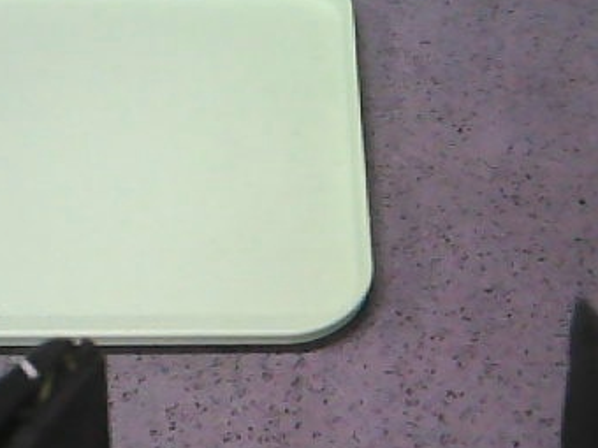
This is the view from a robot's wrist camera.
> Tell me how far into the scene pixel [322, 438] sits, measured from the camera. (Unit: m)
Roughly 0.308 m
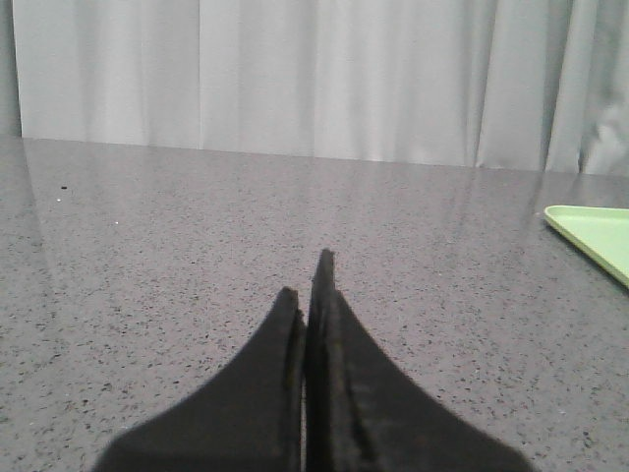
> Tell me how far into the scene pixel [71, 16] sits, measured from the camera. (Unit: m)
Roughly 0.712 m
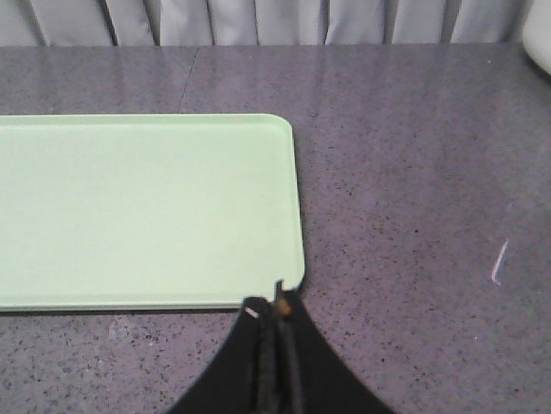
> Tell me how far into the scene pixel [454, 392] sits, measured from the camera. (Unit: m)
Roughly 0.290 m
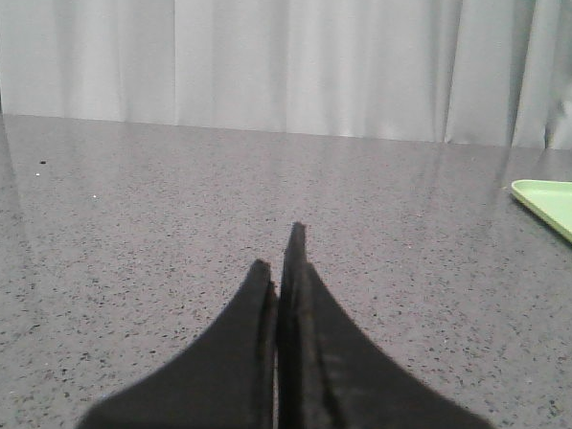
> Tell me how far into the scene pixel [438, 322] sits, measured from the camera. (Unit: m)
Roughly 0.293 m
